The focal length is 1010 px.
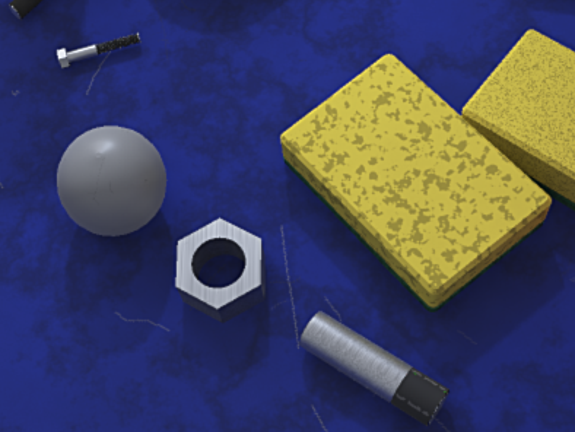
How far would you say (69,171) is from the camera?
1.486 ft

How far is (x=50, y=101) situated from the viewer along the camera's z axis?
525 millimetres

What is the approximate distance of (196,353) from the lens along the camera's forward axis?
1.513 feet

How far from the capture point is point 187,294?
0.45 metres

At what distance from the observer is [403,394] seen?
43.0 cm

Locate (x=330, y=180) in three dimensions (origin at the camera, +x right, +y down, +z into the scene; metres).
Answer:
(0.019, -0.016, 0.465)

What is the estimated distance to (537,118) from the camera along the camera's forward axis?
46.7cm

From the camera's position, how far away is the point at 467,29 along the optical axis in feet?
1.72

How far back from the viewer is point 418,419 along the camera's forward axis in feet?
1.42
